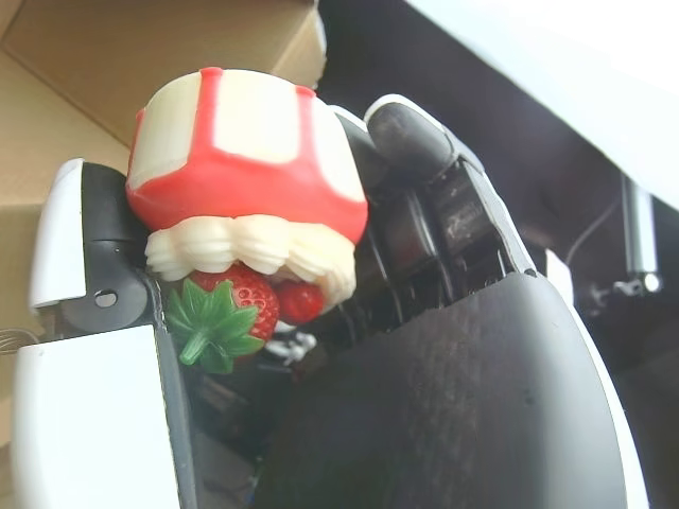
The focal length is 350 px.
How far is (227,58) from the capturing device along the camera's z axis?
210mm
